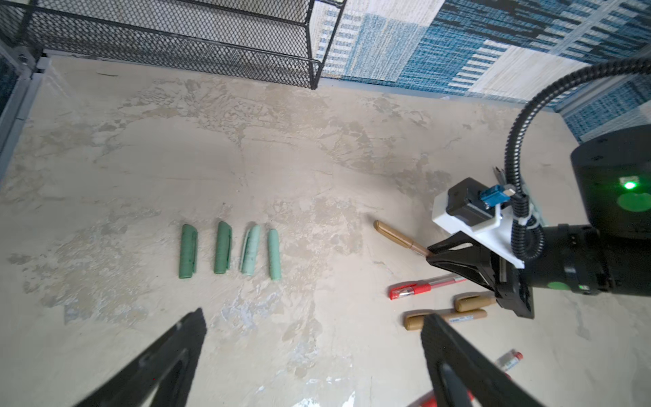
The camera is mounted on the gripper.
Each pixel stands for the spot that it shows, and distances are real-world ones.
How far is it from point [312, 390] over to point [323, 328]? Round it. About 6 cm apart.
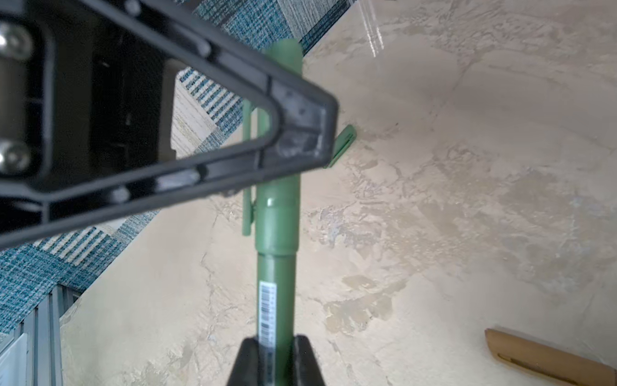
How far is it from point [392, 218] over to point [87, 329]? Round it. About 41 cm apart.
